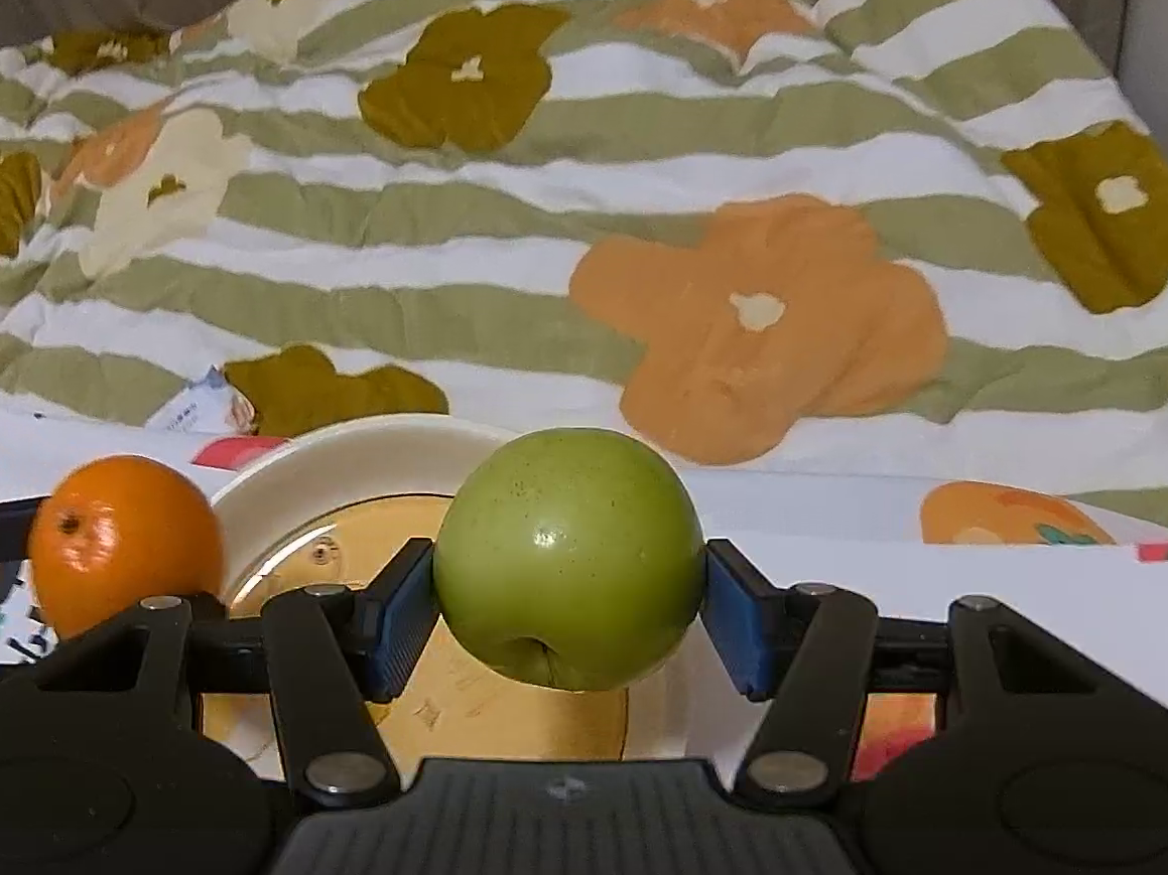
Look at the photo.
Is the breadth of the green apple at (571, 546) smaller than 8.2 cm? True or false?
True
